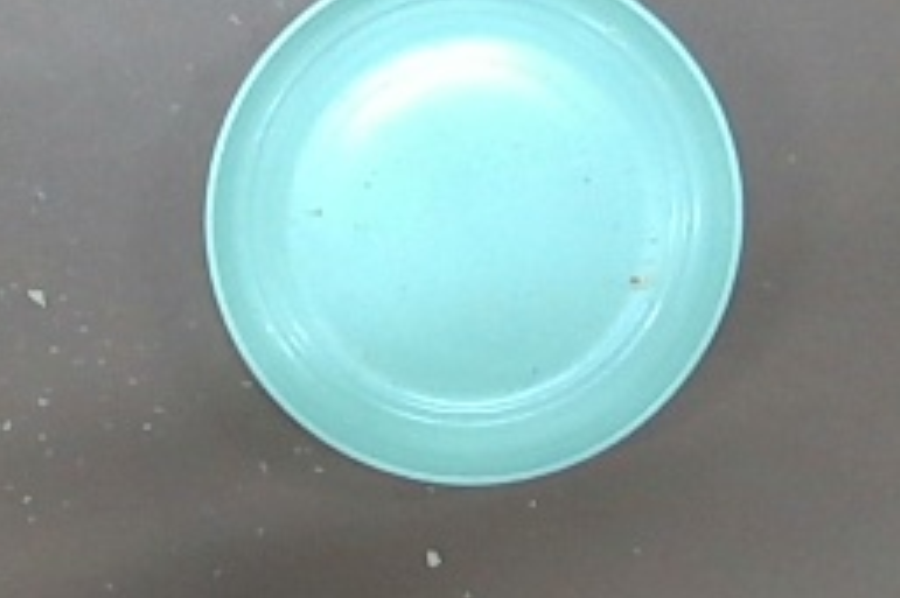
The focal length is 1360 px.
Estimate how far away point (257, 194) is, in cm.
51.4
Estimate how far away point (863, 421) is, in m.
0.538
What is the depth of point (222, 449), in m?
0.539
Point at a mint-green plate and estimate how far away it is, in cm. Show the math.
Pixel: (474, 197)
Endpoints: (208, 218), (740, 218)
Apparent span = 740 - 208 = 532 px
Actual span: about 19.9 cm
Depth = focal length * actual span / apparent span = 1360 * 19.9 / 532 = 50.9 cm
